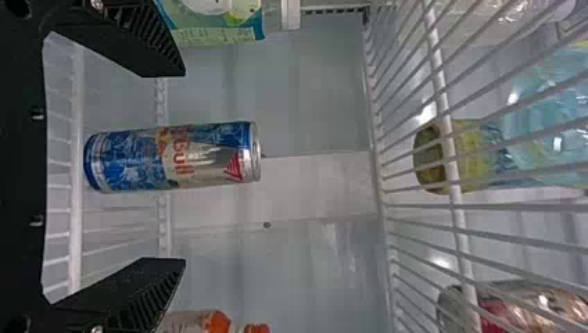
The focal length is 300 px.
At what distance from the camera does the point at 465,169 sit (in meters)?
0.22

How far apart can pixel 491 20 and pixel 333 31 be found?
28.0 cm

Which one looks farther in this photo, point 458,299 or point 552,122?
point 458,299

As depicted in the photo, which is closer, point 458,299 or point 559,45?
point 559,45

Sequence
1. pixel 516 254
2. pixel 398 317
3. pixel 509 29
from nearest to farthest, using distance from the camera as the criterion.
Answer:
1. pixel 509 29
2. pixel 398 317
3. pixel 516 254

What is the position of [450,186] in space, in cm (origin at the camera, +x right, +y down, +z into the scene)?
(11.3, 1.6, 22.3)

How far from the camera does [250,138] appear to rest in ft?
0.77

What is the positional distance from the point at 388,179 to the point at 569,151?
235mm

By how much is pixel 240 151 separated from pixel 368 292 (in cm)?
26.9

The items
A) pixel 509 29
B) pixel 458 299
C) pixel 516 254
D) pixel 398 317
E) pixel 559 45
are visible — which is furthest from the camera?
pixel 516 254

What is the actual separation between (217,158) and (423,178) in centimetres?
18.0

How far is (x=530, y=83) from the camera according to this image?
144mm

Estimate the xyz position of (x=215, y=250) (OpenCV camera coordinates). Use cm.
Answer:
(-10.8, 11.1, 39.1)

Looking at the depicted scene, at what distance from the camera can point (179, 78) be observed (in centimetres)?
41.7

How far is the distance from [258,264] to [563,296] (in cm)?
30.2

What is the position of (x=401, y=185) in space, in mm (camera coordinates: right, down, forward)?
(119, 23, 348)

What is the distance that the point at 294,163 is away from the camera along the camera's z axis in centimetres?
39.6

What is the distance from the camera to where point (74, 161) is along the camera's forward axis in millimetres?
221

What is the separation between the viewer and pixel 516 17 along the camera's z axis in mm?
264

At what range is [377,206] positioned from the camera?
0.39 m

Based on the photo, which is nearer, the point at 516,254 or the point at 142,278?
the point at 142,278

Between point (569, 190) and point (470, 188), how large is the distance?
0.29 meters

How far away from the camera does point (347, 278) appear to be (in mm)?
389
